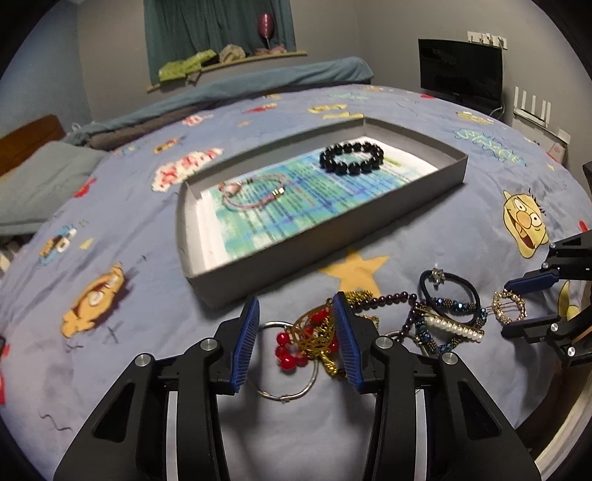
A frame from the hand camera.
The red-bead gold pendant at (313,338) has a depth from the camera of 13 cm.
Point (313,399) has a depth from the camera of 11 cm.
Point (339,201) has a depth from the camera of 22 cm.
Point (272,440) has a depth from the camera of 9 cm.
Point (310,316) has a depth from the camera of 14 cm.
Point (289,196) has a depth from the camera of 24 cm.
